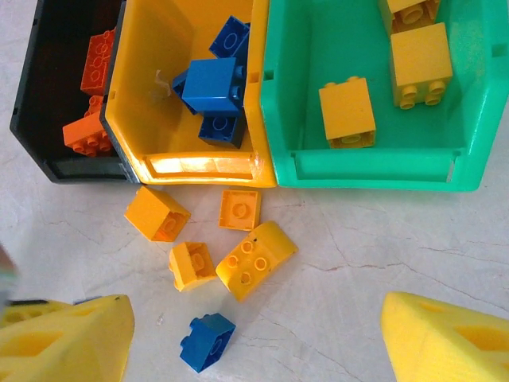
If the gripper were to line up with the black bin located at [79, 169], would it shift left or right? Left.
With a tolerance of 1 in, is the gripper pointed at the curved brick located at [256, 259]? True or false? False.
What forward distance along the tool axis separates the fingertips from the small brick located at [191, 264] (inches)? 4.7 in.
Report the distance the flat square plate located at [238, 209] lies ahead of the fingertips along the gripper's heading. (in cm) 15.4 cm.
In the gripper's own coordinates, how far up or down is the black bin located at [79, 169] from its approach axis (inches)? Down by 1.5 in.
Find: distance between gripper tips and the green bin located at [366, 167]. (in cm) 13.2 cm.
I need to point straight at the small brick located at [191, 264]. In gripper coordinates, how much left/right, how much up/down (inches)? Left by 1.9 in; down by 3.2 in.
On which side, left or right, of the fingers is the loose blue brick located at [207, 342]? Left.
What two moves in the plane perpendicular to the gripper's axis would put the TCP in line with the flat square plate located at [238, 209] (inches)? Left by 0.5 in; down by 2.1 in.
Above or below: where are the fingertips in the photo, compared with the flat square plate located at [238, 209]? Below.
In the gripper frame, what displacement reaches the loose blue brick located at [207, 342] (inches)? Left by 1.3 in; down by 4.7 in; forward by 3.3 in.
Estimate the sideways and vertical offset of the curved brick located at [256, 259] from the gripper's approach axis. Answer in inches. Right by 0.1 in; down by 2.9 in.
